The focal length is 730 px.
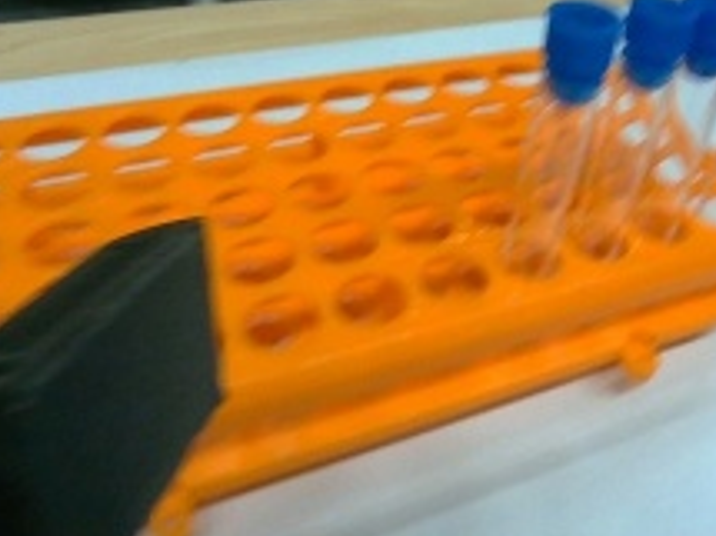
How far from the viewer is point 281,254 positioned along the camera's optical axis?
0.197 m

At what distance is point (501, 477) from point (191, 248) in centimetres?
14.3

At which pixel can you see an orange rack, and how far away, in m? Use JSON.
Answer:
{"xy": [318, 261], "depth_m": 0.192}

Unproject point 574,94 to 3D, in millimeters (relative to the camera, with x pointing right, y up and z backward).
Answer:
(48, 38, -153)

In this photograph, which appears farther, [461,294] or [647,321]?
[647,321]

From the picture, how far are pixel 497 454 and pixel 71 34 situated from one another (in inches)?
13.01

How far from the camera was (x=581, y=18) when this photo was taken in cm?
14.6

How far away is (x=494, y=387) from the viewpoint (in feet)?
0.653

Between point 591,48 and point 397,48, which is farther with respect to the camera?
point 397,48

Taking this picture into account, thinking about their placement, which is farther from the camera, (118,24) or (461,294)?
(118,24)

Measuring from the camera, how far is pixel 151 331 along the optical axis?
0.078 meters

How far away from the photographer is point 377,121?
239 mm

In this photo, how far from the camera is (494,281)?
0.188 meters

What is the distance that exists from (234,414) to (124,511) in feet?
0.313

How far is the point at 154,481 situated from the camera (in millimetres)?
80

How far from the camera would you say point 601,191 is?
0.188 meters

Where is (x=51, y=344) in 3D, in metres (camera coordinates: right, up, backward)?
(-0.026, -0.006, -0.067)

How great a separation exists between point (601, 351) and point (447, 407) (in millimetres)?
50
